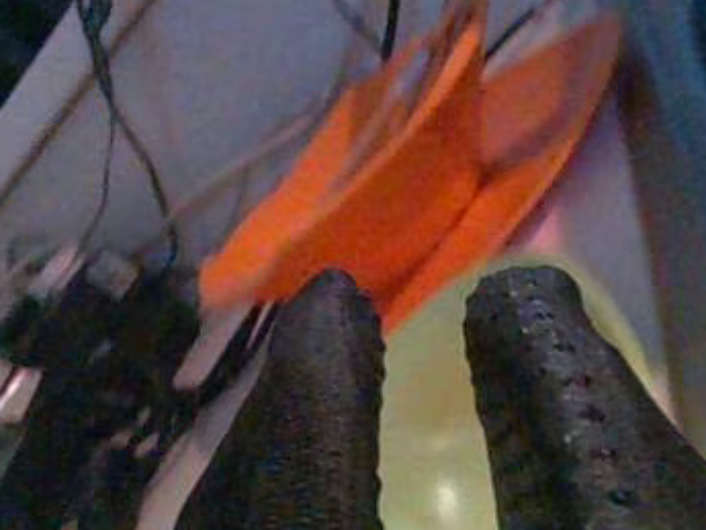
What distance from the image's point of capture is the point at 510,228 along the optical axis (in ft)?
1.015

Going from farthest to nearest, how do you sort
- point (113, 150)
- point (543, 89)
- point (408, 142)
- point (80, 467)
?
1. point (113, 150)
2. point (80, 467)
3. point (543, 89)
4. point (408, 142)

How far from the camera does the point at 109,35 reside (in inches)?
22.42

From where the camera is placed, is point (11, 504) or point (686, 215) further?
point (11, 504)

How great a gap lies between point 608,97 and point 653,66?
0.070 ft

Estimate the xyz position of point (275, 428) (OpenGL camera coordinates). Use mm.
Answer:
(-7, -14, -71)

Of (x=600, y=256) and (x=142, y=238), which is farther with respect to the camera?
(x=142, y=238)

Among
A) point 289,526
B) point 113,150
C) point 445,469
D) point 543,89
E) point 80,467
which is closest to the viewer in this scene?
point 289,526

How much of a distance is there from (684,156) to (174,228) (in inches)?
18.83

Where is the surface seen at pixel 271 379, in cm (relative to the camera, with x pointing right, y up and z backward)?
(-0.8, -1.1, -8.1)

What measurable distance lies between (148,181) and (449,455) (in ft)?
1.539

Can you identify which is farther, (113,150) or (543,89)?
(113,150)

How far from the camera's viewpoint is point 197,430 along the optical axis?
1.588 feet

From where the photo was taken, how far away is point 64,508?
46.2 cm

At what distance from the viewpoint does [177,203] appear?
656 mm

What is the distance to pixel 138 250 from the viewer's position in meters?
0.694

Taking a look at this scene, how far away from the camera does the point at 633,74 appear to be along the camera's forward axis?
336 millimetres

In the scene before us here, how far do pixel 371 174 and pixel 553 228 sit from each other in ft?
0.224

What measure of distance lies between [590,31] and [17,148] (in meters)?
0.472

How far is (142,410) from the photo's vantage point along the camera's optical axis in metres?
0.520

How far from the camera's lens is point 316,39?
0.546 meters

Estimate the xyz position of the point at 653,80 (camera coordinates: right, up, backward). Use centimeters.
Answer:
(11.6, 7.1, -31.8)
